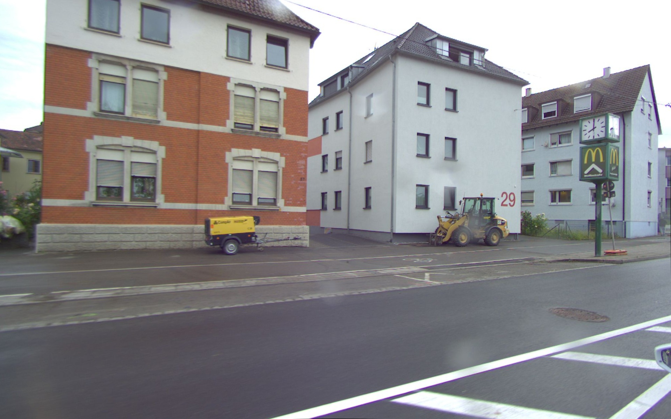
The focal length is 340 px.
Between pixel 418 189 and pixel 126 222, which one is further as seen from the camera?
pixel 418 189

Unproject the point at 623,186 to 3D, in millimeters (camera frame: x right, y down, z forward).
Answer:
(23497, -2044, 28301)

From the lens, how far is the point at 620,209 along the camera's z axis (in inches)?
1119

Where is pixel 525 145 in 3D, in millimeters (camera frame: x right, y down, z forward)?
(18873, -6456, 34683)

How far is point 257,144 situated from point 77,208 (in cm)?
712

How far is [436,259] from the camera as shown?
12704mm

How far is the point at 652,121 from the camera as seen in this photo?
34.0 meters

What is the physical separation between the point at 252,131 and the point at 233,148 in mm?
1111

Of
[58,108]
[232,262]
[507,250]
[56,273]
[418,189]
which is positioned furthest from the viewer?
[418,189]

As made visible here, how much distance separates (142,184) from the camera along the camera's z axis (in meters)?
13.8

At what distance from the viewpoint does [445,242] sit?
19.0 metres

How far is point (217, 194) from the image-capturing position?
14.6m

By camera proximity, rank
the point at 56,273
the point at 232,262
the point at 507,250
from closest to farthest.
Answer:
the point at 56,273, the point at 232,262, the point at 507,250

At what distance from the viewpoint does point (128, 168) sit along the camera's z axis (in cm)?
1336

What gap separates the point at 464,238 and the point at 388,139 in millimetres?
6607

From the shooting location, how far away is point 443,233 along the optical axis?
18910mm

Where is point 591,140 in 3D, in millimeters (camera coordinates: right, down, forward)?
(9834, -2680, 13370)

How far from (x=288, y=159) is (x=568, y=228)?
23398mm

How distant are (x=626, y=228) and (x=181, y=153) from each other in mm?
33467

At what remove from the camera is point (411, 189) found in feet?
63.1

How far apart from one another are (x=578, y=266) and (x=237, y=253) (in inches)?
458

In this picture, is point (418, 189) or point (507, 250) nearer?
point (507, 250)

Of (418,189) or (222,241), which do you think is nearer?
(222,241)
